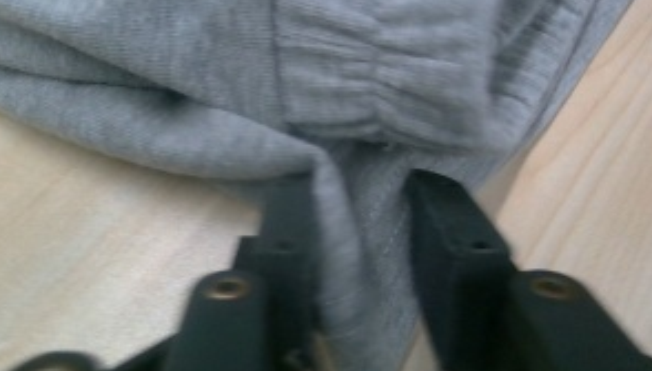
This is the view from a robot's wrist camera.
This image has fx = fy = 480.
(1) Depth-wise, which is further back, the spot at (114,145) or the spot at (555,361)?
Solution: The spot at (114,145) sits farther back.
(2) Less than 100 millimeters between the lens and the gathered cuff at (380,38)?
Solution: yep
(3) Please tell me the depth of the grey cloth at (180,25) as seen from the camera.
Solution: 91 millimeters.
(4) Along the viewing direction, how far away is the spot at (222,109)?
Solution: Roughly 97 millimeters from the viewpoint.
